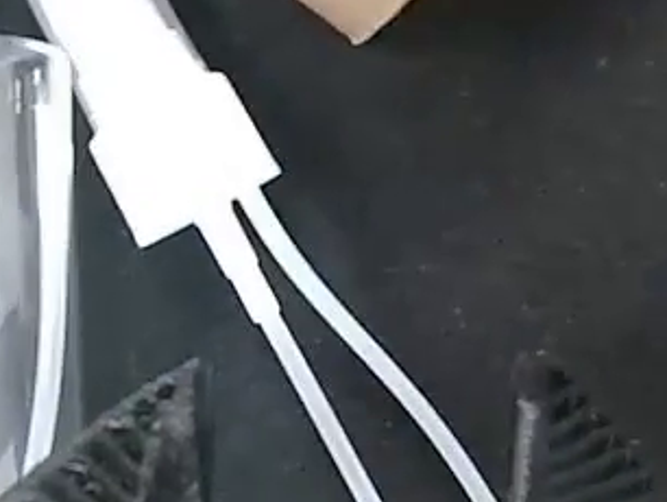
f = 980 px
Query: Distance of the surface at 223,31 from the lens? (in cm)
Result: I'd estimate 14.7 cm.
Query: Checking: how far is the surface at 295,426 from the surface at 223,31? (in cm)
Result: Around 6.1 cm.
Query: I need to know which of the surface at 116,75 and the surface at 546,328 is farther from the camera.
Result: It would be the surface at 546,328.
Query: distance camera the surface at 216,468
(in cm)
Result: Roughly 15.3 cm from the viewpoint.
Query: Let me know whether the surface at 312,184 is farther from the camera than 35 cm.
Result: No.
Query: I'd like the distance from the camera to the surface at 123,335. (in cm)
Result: It's 14.9 cm away.
